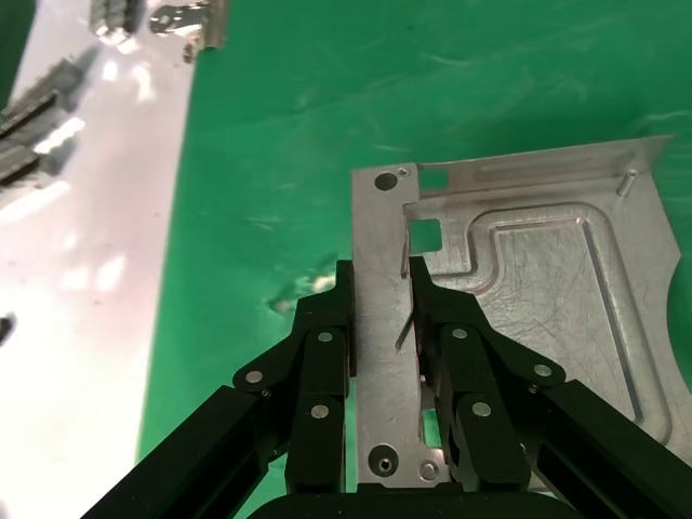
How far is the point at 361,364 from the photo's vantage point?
135 millimetres

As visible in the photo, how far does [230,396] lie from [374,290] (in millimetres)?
63

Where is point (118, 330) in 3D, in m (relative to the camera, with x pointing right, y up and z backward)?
(-0.208, -0.065, -0.428)

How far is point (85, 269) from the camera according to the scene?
0.47 metres

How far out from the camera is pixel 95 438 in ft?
1.32

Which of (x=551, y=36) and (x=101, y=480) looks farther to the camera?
(x=101, y=480)

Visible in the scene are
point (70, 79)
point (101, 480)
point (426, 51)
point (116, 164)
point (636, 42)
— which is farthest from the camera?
point (70, 79)

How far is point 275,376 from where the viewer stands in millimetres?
107

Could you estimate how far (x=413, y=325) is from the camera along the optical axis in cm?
14.0

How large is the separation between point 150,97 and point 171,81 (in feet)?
0.10

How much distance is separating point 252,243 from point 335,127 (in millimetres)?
74

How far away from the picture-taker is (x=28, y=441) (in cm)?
43.9

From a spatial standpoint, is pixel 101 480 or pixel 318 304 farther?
pixel 101 480

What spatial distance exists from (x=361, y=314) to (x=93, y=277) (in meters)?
0.41

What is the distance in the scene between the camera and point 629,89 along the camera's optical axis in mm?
195

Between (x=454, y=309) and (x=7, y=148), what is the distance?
65.9 cm

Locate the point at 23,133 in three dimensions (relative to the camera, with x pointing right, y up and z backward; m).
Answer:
(-0.400, 0.156, -0.582)

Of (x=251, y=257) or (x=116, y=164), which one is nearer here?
(x=251, y=257)

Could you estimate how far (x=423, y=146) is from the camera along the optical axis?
0.22 meters

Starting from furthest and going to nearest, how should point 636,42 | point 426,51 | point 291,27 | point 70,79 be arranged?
point 70,79 → point 291,27 → point 426,51 → point 636,42

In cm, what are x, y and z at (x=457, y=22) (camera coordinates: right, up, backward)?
(5.8, 12.2, -24.2)

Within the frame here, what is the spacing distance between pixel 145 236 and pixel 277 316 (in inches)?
11.32

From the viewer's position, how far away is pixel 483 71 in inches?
8.85
